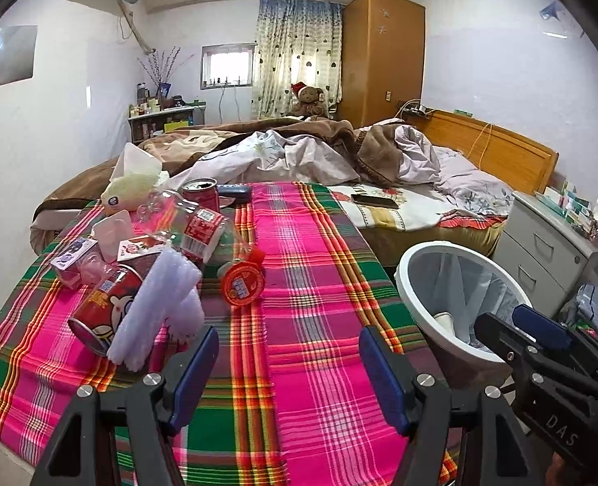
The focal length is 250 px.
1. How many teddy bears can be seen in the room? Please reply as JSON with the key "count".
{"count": 1}
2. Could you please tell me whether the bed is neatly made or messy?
Messy and unmade
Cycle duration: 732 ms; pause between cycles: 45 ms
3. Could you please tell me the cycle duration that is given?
The cycle duration given is 732 ms.
4. Find the depth of the spot at pixel (253, 269). Measure in mm.
Looks like 244 mm.
5. Find the distance between the red lid @ (244, 287) and the camera. Measure in mm.
Around 241 mm.
6. Estimate the camera's range to the plaid cloth @ (311, 309). Measure in mm.
250 mm.
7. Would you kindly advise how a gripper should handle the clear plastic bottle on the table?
Please grip it gently around its body so that the thin plastic is not crushed.
